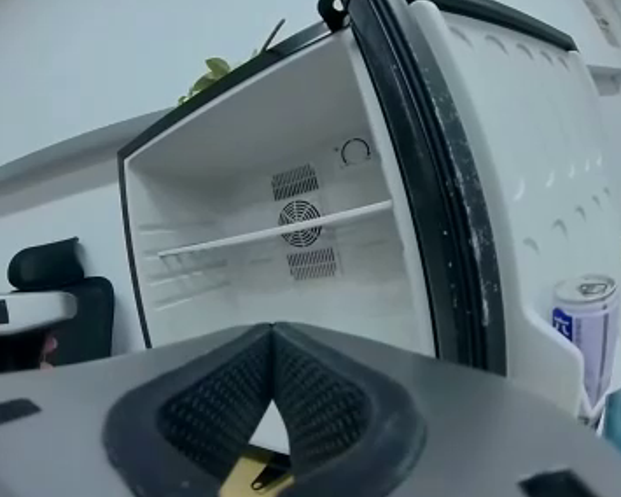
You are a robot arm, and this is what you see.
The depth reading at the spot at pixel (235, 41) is 26 in.
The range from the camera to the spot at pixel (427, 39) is 5 in.
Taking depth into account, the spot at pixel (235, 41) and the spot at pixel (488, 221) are 36 in apart.
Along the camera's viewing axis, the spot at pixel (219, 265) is 19 in out.
